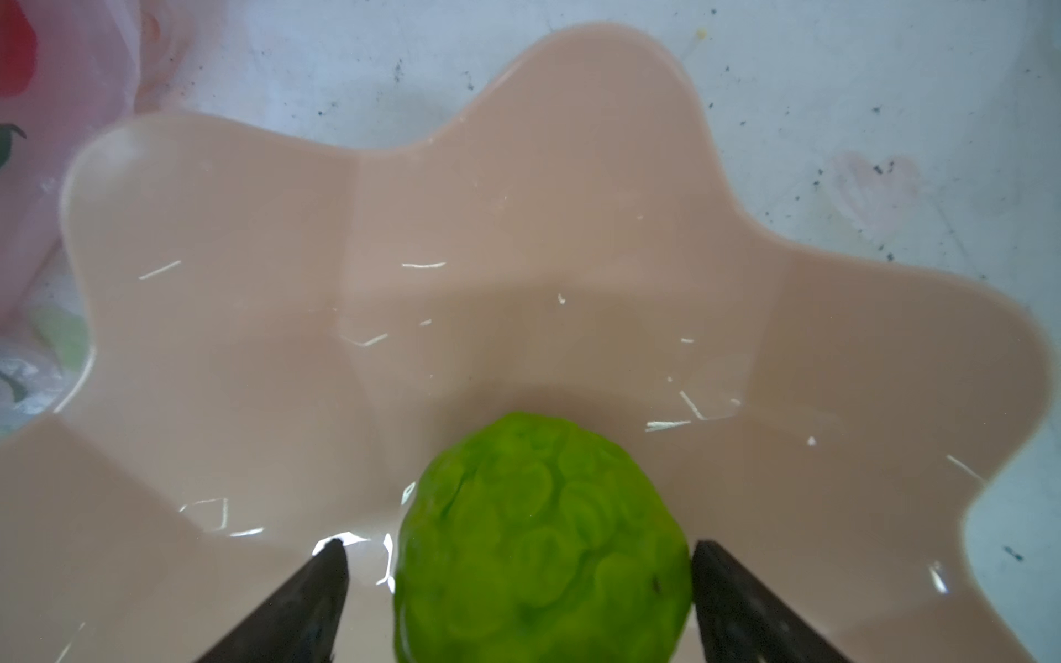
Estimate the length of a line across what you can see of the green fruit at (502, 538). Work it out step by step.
Real size ~ 6.8 cm
Edges: (399, 538), (684, 538)
Size in pixels = 684 - 399 = 285 px
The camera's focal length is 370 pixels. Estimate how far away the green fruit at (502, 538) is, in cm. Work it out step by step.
Distance = focal length * real size / size in pixels = 370 * 6.8 / 285 = 8.8 cm
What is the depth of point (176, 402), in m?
0.093
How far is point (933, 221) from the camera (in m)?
0.143
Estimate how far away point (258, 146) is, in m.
0.076
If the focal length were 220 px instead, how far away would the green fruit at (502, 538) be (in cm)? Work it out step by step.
Distance = focal length * real size / size in pixels = 220 * 6.8 / 285 = 5.2 cm
